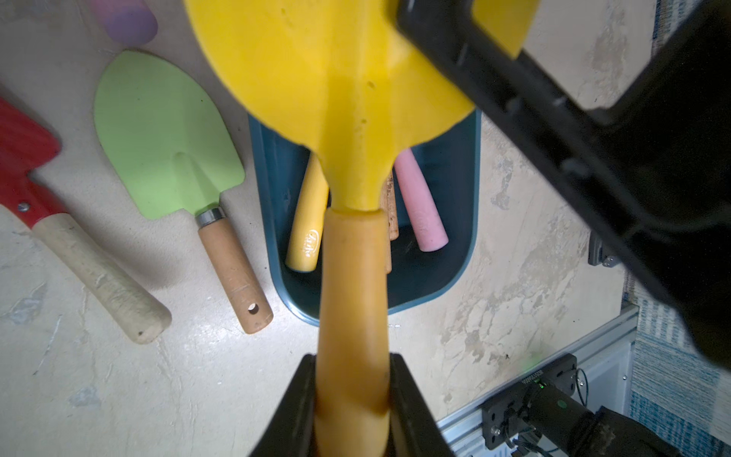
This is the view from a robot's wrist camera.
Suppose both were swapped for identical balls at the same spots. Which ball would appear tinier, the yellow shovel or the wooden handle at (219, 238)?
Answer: the wooden handle
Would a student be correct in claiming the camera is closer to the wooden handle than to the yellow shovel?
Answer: no
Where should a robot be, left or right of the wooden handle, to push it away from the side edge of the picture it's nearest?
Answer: left
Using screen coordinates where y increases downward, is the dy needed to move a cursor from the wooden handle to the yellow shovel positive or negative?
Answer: negative
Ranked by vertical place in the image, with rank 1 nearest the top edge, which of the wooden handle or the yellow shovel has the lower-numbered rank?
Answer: the yellow shovel
